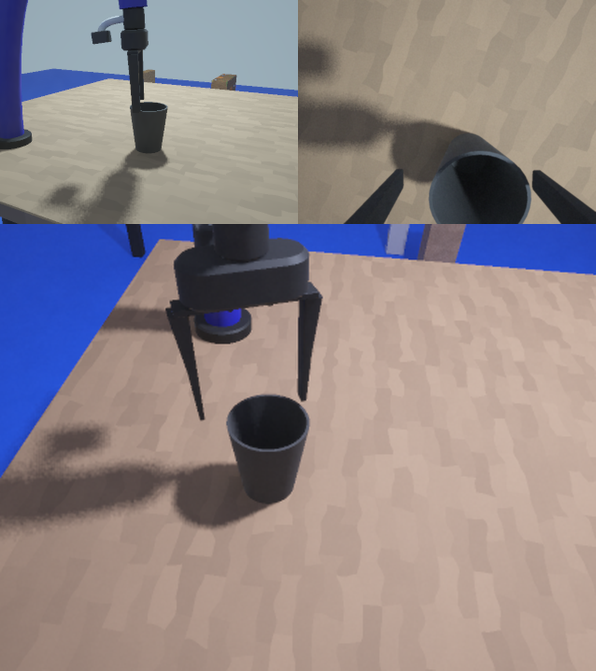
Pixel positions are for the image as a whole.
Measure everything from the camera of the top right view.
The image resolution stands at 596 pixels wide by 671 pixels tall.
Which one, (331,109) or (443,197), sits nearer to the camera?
(443,197)

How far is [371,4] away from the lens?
0.219 metres

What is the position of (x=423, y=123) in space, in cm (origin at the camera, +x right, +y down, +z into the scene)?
(-3.2, 1.5, 24.0)

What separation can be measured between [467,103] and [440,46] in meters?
0.080

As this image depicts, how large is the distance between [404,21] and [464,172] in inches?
8.39

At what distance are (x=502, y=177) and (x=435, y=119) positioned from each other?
108 mm

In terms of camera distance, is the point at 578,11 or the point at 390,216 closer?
the point at 578,11

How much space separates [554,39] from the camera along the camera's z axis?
0.721 feet

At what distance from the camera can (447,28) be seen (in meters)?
0.221

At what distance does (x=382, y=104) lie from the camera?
237mm

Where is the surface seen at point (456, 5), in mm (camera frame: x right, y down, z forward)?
(11, -131, 217)

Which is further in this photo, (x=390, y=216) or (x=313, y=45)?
(x=390, y=216)

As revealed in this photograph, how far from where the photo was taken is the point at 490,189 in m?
0.202

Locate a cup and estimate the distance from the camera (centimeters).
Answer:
(478, 185), 21.7 centimeters

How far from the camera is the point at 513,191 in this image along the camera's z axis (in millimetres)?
169

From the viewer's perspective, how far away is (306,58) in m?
0.231

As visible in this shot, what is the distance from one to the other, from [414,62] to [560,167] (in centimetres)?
24.4

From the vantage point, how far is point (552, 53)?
0.222 meters
